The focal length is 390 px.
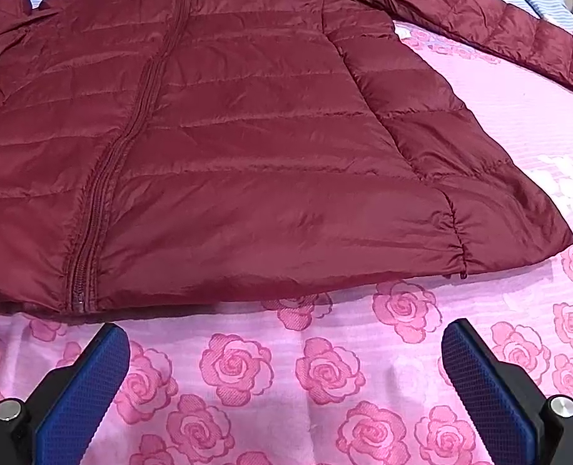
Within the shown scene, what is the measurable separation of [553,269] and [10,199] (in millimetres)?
369

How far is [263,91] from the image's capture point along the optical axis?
30.4 cm

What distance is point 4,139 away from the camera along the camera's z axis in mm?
231

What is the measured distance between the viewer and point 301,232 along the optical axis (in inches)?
8.04

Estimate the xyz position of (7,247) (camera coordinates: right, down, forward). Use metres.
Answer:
(-0.160, 0.010, 0.179)

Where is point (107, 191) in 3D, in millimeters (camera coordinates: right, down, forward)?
(-108, -24, 215)

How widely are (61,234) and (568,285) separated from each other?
329 mm

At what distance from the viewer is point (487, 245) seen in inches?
8.32

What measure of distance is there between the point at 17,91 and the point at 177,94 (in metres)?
0.165

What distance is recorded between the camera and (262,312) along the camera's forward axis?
201 mm

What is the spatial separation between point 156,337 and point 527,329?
0.700 feet

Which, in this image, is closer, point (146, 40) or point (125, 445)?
point (125, 445)

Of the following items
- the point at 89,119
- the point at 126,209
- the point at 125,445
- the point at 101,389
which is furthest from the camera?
the point at 89,119

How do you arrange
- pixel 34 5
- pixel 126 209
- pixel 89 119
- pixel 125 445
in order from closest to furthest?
pixel 125 445, pixel 126 209, pixel 89 119, pixel 34 5

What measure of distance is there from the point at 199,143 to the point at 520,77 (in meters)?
0.414

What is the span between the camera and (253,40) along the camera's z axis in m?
0.365

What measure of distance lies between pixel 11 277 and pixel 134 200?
8.6 centimetres

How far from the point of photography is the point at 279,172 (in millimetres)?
232

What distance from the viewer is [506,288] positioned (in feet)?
0.706

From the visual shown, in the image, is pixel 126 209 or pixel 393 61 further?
pixel 393 61

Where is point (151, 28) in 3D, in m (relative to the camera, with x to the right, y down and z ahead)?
(-0.148, -0.222, 0.360)

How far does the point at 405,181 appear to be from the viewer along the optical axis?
24.2 centimetres

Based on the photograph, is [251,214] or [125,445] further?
[251,214]
